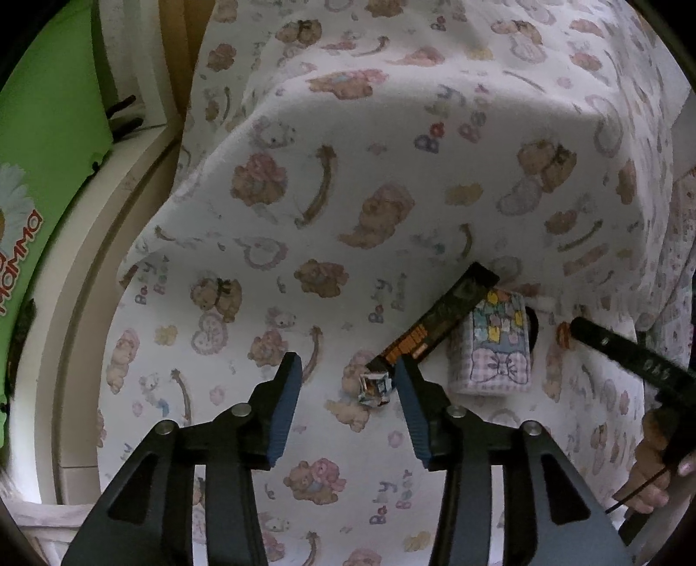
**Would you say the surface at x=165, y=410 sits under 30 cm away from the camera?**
yes

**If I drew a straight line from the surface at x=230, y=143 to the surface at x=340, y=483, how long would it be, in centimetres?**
18.2 cm

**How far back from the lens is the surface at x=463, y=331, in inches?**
5.9 in

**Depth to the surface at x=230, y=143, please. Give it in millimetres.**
93 mm

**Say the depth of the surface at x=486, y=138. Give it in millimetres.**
83 mm

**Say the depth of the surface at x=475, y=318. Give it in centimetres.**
15.1 cm

